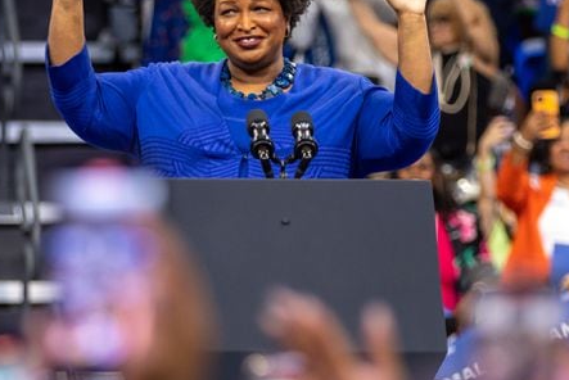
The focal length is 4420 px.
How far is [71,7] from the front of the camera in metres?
10.7

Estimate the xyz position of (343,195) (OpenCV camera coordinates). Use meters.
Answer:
(0.12, 0.01, 8.72)

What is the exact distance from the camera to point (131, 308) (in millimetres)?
4763

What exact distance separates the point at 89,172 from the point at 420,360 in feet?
11.5

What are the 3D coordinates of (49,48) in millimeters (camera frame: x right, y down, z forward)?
(-569, -343, 10695)

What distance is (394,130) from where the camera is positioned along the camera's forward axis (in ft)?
34.9

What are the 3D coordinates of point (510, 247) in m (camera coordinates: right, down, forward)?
(0.86, 0.22, 16.75)

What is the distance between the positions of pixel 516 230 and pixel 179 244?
452 inches

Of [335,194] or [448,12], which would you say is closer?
[335,194]

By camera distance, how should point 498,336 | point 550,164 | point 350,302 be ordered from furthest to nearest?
point 550,164 > point 350,302 > point 498,336

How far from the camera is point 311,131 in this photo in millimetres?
9992

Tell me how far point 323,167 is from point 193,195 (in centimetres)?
210

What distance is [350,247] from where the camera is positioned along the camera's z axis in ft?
27.7

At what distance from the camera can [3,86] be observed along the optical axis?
1889 cm

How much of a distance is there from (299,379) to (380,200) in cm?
339

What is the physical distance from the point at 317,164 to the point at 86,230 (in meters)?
5.81

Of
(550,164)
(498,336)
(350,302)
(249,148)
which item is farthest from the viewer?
(550,164)

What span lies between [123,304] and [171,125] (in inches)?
232

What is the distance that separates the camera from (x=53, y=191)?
5.05m

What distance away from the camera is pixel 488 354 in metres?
4.88

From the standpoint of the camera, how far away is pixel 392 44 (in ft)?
60.9

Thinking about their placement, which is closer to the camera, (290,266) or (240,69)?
(290,266)

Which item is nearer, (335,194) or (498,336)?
(498,336)
